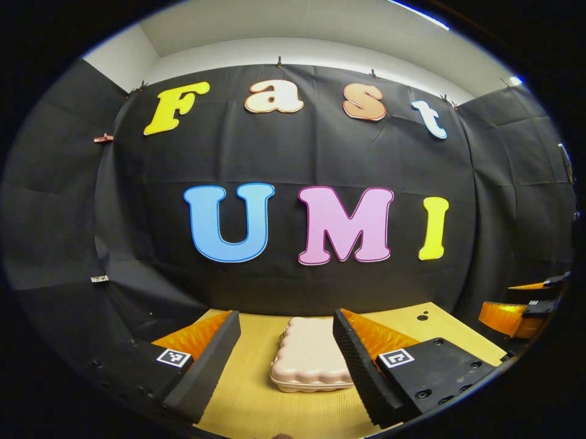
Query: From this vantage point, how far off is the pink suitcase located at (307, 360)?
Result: I'd estimate 0.290 m.
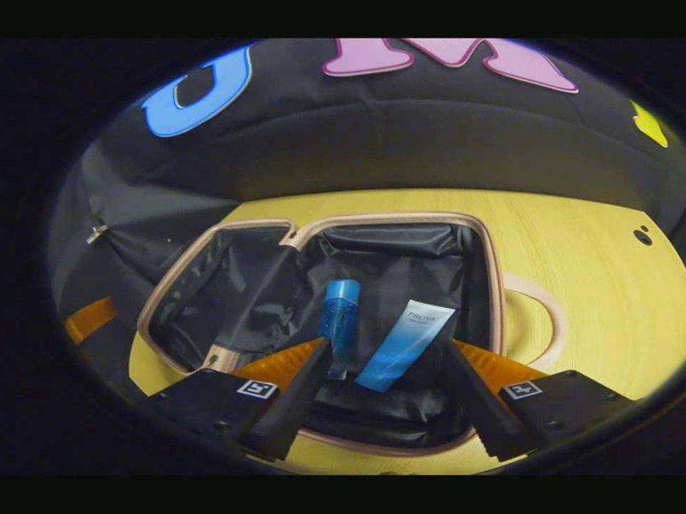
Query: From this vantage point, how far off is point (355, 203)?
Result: I'd estimate 0.418 m.
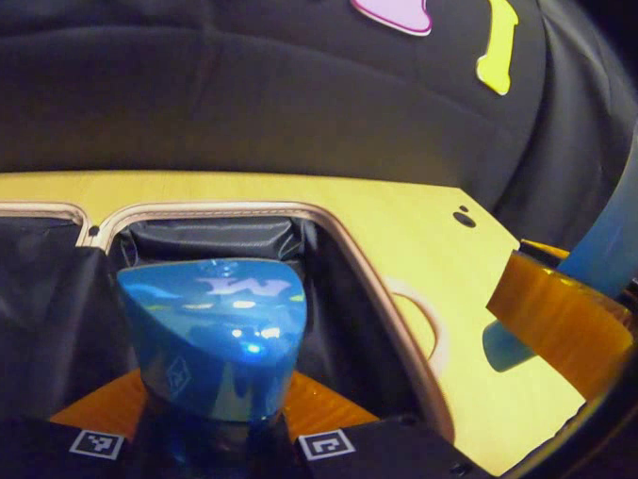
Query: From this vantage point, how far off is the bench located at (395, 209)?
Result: I'd estimate 0.511 m.
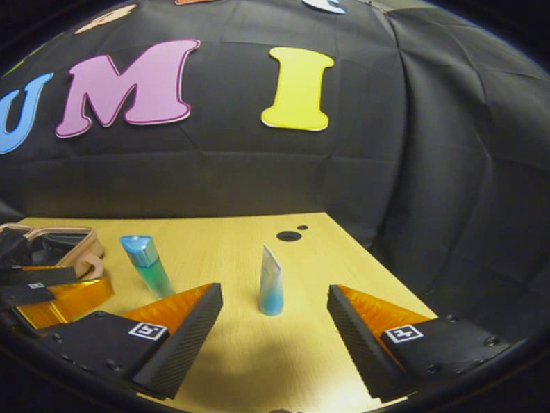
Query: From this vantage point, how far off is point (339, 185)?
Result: I'd estimate 0.580 m.
